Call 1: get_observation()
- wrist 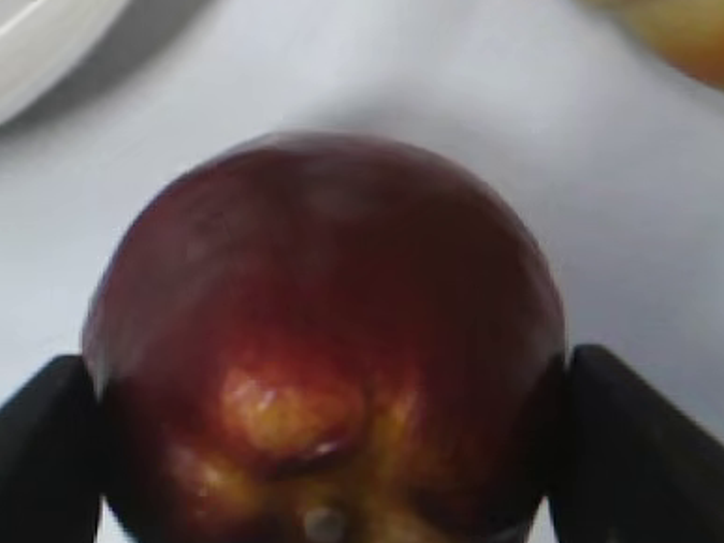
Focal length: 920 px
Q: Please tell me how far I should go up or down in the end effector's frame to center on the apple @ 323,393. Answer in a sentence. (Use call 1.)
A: The up/down move of the end effector in its own frame that lines it up with the apple @ 323,393 is 0.7 inches up.
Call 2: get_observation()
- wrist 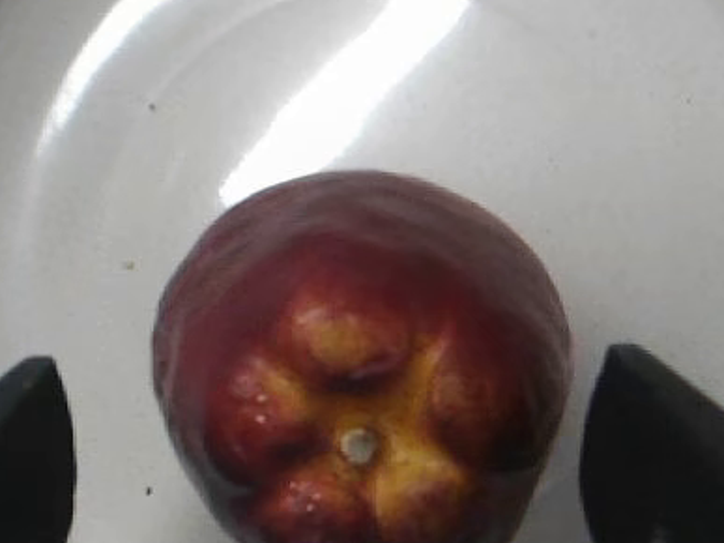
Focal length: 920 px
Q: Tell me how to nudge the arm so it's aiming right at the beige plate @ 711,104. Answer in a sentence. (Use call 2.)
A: For a straight-on approach to the beige plate @ 711,104, shift the end effector 2.8 inches right and 1.0 inches up.
